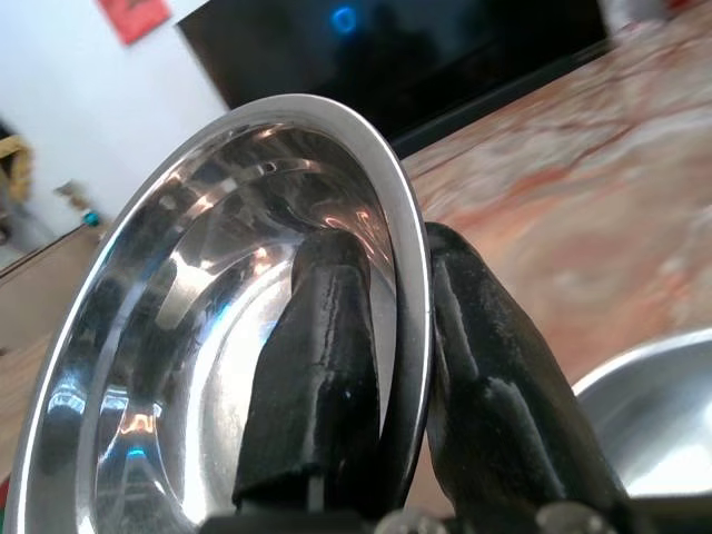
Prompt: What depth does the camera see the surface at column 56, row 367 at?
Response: approximately 0.155 metres

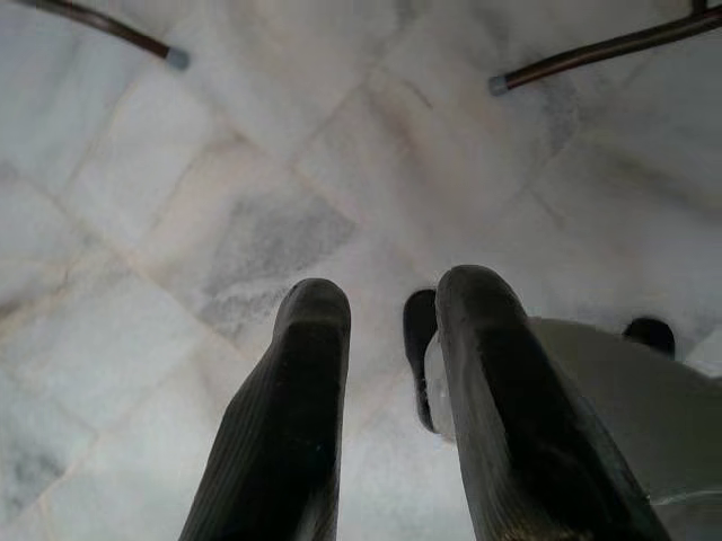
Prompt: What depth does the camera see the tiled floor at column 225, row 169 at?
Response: approximately 0.684 metres

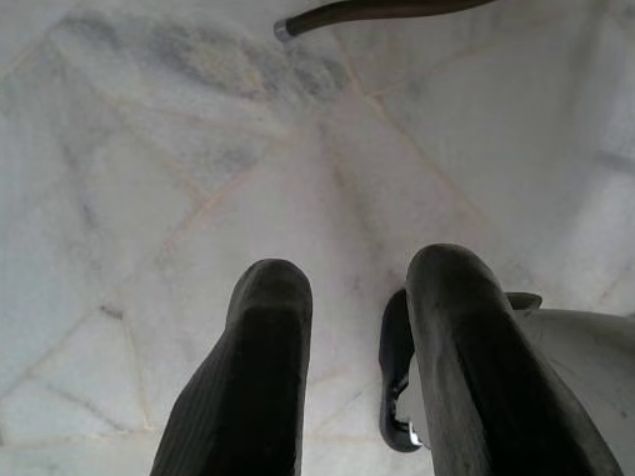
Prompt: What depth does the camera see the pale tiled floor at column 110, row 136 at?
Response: approximately 0.685 metres

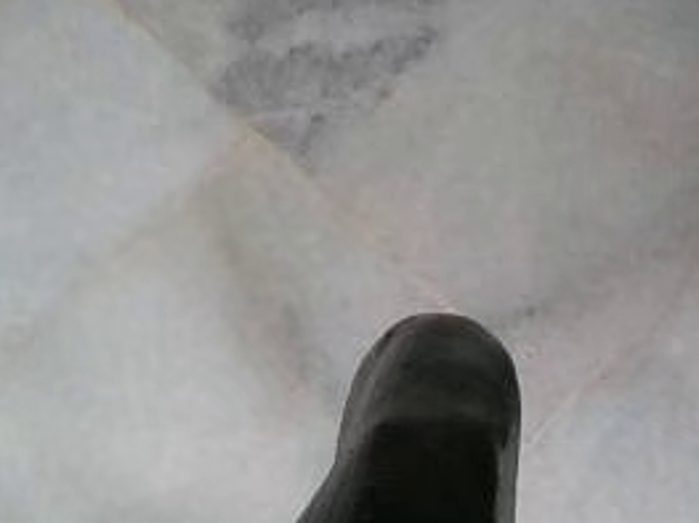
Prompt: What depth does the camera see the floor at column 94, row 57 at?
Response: approximately 0.692 metres

